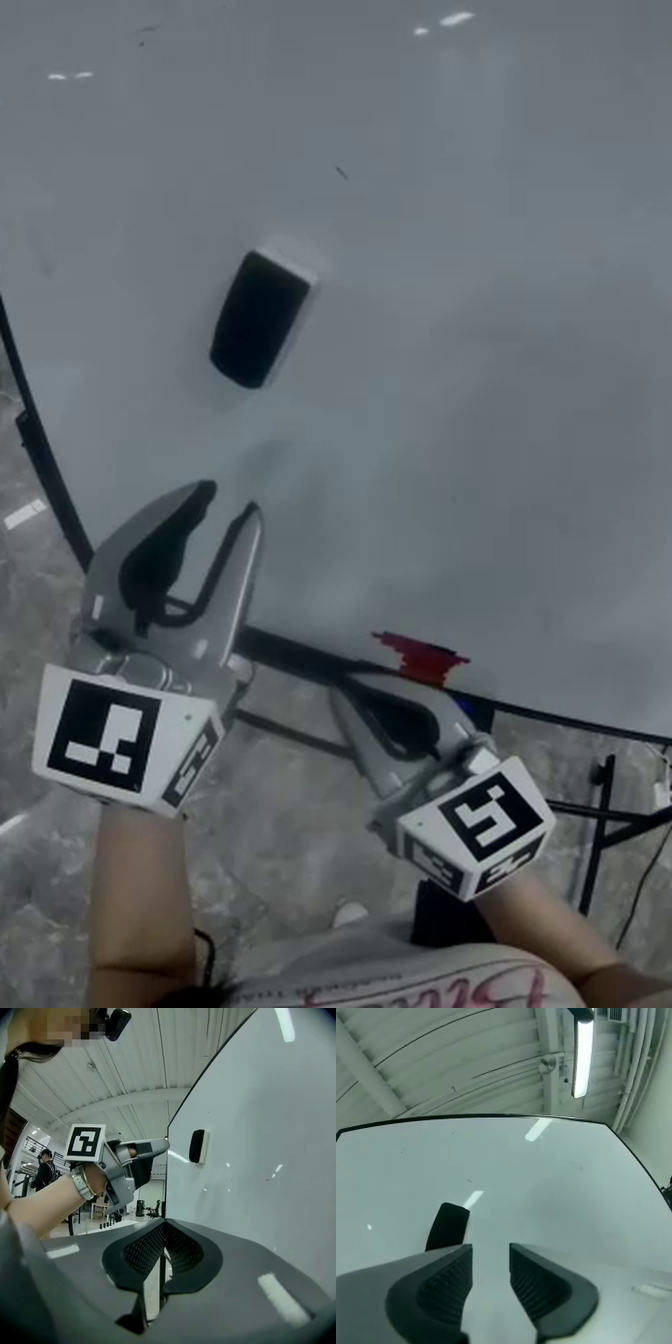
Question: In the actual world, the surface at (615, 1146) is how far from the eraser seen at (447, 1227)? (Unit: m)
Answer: 0.651

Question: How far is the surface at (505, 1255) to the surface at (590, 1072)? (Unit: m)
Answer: 2.086

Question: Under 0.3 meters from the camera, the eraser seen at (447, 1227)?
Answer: Yes.

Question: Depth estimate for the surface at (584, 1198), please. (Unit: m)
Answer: 0.338

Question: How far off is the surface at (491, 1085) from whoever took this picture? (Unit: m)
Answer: 1.256

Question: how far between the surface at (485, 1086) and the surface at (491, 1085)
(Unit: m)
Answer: 0.057

